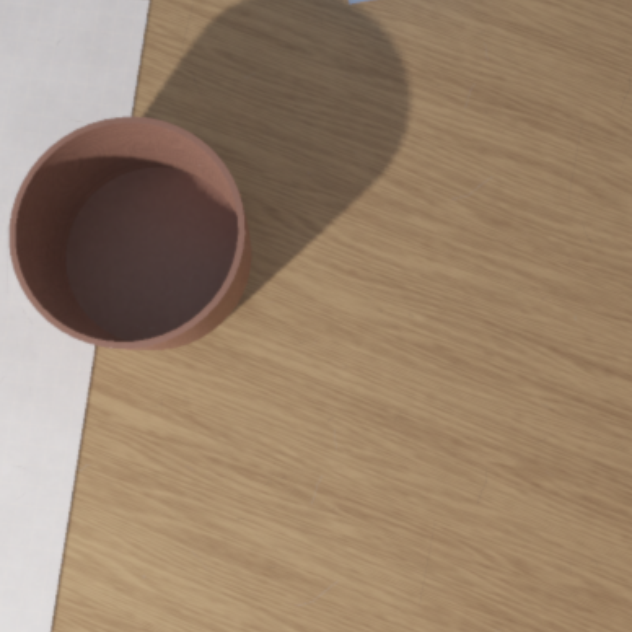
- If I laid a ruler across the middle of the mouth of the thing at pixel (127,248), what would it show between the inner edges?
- About 12.9 cm
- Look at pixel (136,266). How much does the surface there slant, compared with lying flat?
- About 0 degrees
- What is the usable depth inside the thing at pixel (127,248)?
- About 9.0 cm
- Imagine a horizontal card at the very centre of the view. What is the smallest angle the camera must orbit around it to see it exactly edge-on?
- About 84 degrees
